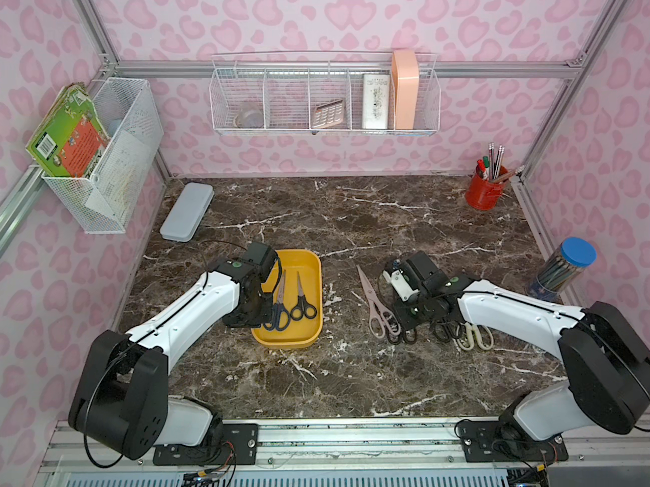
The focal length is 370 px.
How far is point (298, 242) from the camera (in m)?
1.07
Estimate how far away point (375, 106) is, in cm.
94.7
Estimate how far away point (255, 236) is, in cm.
108.6
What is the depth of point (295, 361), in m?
0.86
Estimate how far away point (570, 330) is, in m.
0.47
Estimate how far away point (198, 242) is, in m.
1.07
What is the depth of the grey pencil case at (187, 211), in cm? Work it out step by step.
Opposite edges: (171, 240), (203, 182)
True size: about 21.2 cm
Size in pixels = sqrt((203 - 171)^2 + (240 - 182)^2) = 66 px
Depth = focal length * true size / size in pixels = 370 * 21.2 / 66 = 118.8 cm
